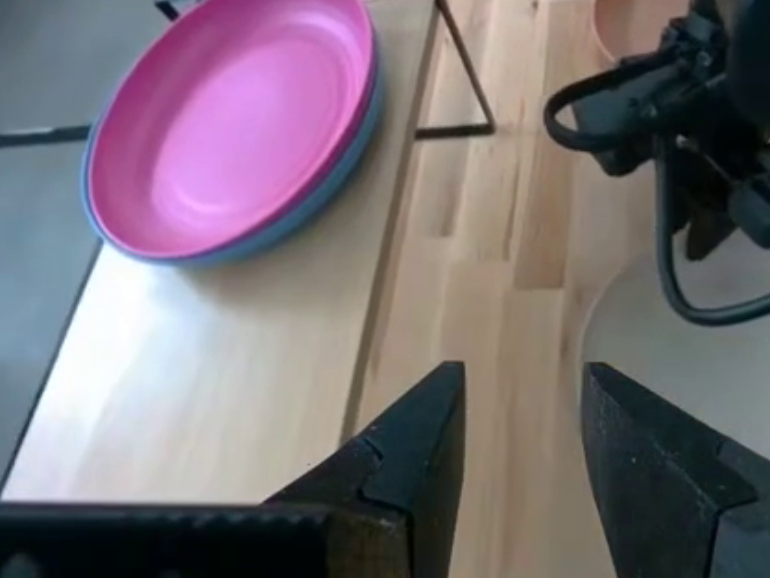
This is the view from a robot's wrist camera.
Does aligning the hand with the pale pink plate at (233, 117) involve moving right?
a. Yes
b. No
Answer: b. No
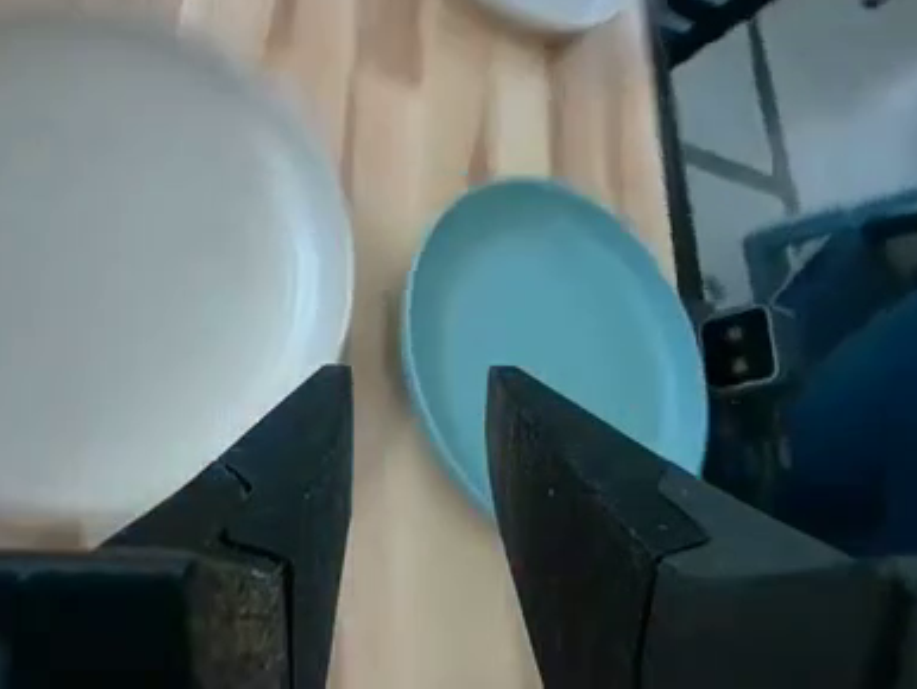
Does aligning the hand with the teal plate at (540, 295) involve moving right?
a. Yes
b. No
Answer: a. Yes
